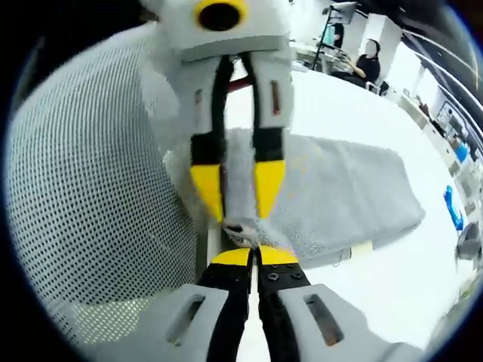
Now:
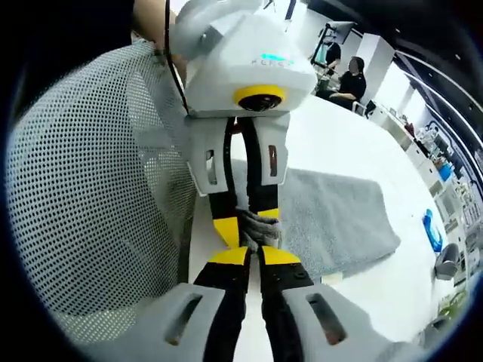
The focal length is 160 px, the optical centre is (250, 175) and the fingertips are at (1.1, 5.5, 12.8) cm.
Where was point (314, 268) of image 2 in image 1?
[342, 236]
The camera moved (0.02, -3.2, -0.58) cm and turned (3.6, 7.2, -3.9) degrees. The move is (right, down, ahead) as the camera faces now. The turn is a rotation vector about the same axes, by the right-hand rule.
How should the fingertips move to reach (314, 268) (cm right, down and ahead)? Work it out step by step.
Same point in image 1: (342, 236)
Lens distortion: too large to triangulate
Estimated depth ≈ 16.8 cm
Right of the camera ≈ 8.2 cm
Down from the camera ≈ 11.9 cm
Offset = (right, down, depth) - fingertips = (8.2, 11.9, 16.8) - (1.1, 5.5, 12.8) = (7.1, 6.4, 4.0) cm
Between the fingers? no
